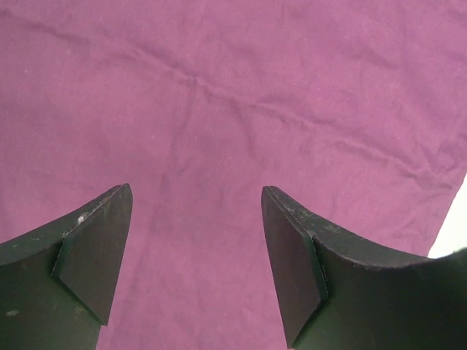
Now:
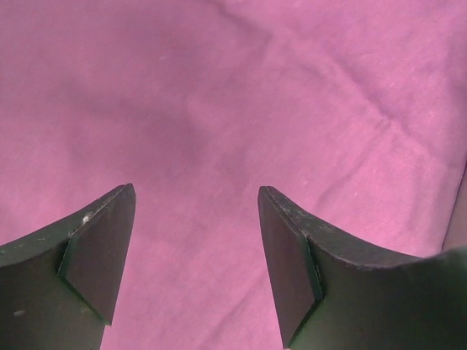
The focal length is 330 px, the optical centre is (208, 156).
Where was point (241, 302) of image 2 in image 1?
[189, 257]
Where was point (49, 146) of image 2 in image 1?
[28, 152]
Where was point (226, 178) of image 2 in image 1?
[152, 156]
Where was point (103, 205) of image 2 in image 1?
on the gripper
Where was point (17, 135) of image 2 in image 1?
[6, 147]
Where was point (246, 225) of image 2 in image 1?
[176, 190]
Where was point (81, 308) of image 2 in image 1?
on the gripper
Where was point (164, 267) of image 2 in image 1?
hidden
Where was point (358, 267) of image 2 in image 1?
on the gripper
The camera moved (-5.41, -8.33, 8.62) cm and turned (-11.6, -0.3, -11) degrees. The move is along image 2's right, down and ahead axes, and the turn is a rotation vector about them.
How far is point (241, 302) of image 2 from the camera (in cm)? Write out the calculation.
In image 1: (189, 257)
Lens distortion: small
With the camera's turn undone = (189, 257) rotated by (11.6, 0.3, 11) degrees = (179, 183)
Shift in y = 183 - 302 = -119 px
Pixels from centre = 183 - 156 = 27 px
Depth = (focal length * move down - pixels from centre * move ahead) / shift = (330 * (-8.33) - 27 * 8.62) / (-119) = (-2748.9 - 232.74) / (-119) = -2981.64 / (-119) = 25.1 cm
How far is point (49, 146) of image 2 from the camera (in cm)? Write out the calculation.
In image 1: (28, 152)
Lens distortion: small
With the camera's turn undone = (28, 152) rotated by (11.6, 0.3, 11) degrees = (35, 49)
Shift in y = 49 - 146 = -97 px
Pixels from centre = 49 - 156 = -107 px
Depth = (focal length * move down - pixels from centre * move ahead) / shift = (330 * (-8.33) - (-107) * 8.62) / (-97) = (-2748.9 - (-922.34)) / (-97) = -1826.56 / (-97) = 18.8 cm
